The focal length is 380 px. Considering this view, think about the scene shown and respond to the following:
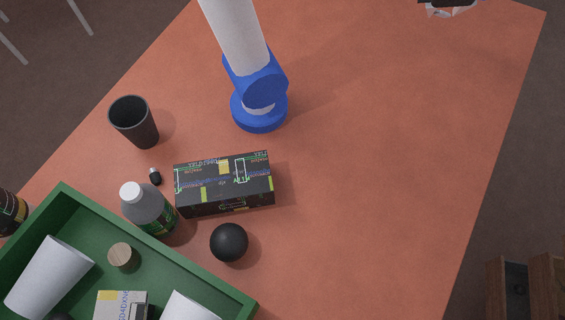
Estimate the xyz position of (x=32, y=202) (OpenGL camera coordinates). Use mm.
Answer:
(-476, -81, -726)

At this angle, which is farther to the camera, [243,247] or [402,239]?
[402,239]

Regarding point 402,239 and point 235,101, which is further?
point 235,101

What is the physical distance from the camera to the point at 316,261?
26.28 inches

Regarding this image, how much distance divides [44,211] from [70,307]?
6.59 inches

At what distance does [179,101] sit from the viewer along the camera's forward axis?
820 millimetres

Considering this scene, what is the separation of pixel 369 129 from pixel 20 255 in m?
0.673

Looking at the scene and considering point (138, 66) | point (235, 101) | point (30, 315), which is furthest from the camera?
point (138, 66)

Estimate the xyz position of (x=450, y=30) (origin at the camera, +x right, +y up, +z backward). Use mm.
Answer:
(395, 305, -894)

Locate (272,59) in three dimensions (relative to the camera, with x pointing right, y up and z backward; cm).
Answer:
(-1.8, 17.6, -66.5)

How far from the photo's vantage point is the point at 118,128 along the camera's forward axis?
2.222 ft

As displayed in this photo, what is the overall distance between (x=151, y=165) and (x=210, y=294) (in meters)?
0.279

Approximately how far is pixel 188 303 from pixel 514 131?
1849mm

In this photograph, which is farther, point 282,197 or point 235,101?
point 235,101

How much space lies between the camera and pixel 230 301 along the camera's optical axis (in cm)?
63.8

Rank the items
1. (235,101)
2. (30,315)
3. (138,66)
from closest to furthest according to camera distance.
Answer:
(30,315) → (235,101) → (138,66)

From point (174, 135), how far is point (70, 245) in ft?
0.910

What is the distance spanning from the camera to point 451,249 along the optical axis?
0.672 m

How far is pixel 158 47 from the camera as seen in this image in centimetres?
88.9

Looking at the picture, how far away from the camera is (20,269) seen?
2.138ft

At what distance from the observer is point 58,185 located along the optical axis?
65.8 centimetres

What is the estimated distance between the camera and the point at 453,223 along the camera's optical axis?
2.272 feet

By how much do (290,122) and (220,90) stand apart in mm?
175
